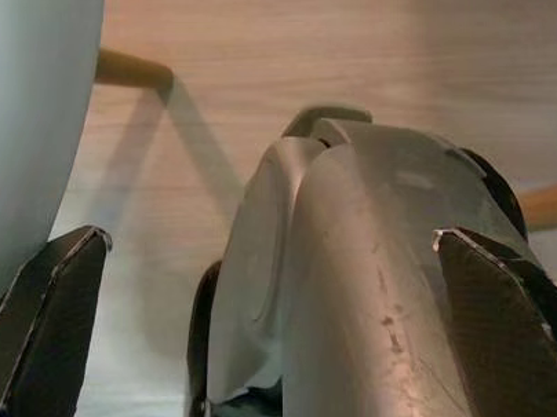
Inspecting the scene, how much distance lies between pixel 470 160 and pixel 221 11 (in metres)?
0.348

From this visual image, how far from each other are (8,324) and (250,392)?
0.822 ft

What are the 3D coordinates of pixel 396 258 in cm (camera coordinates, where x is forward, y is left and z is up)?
(14.6, -3.0, -1.2)

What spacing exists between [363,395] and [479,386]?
30mm

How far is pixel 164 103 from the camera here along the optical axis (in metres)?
0.507

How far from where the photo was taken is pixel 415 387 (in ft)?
0.378

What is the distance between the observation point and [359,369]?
125mm

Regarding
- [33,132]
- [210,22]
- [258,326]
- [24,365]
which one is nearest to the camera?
[24,365]

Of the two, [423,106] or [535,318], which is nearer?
[535,318]

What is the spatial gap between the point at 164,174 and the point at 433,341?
419mm

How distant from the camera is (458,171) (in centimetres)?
20.4

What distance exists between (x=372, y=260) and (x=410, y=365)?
1.33 inches

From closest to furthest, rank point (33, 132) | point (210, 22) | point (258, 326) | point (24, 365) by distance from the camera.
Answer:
point (24, 365)
point (33, 132)
point (258, 326)
point (210, 22)

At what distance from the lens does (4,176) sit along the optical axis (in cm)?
8.7

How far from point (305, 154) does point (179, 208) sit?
297 millimetres

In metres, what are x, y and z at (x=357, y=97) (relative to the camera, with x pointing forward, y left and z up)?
(0.519, -0.072, 0.103)

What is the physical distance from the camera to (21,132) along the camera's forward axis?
88mm

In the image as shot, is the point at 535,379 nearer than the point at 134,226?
Yes

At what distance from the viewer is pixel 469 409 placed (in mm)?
109

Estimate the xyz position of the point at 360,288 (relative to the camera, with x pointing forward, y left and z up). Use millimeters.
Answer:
(141, -20, -19)

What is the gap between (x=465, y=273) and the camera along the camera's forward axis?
0.103 meters

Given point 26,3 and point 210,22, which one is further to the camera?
point 210,22

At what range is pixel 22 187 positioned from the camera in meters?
0.091
